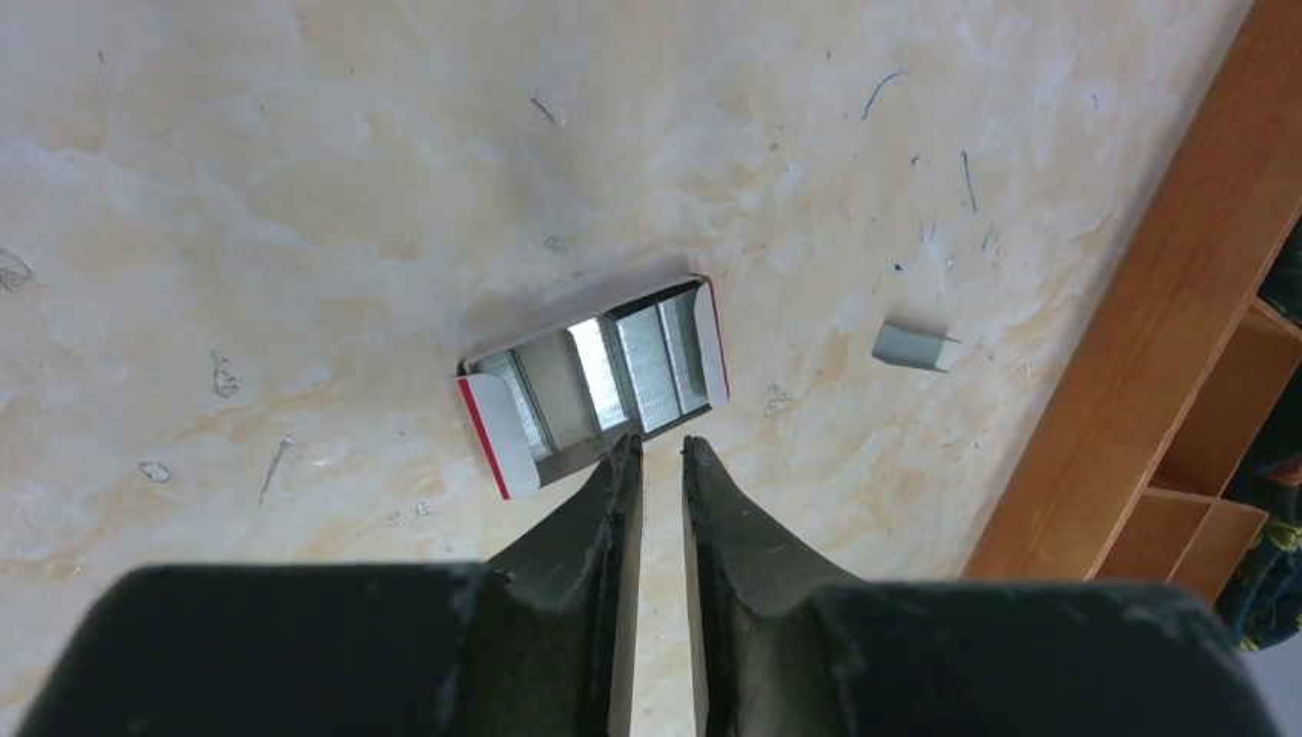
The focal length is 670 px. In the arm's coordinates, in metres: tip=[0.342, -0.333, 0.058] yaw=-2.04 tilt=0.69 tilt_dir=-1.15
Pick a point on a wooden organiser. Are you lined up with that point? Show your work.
Wooden organiser: pixel (1186, 533)
Spot straight below the gripper: (595, 395)
Offset right in the image ≈ 0.293 m
Offset up in the image ≈ -0.115 m
Image right, in the arm's axes = (cos(yaw), sin(yaw)) = (cos(-2.04), sin(-2.04)) = (-0.452, -0.892)
Image up, in the arm's axes = (-sin(yaw), cos(yaw)) = (0.892, -0.452)
Move = offset right × image right + offset up × image up = 0.293 × (-0.452, -0.892) + (-0.115) × (0.892, -0.452) = (-0.235, -0.209) m
Target = tip + move = (0.342, -0.333) + (-0.235, -0.209) = (0.107, -0.542) m
Distance to move = √((-0.235)² + (-0.209)²) = 0.314 m
Lined up (within 0.02 m)? 0.314 ≥ 0.02, so no
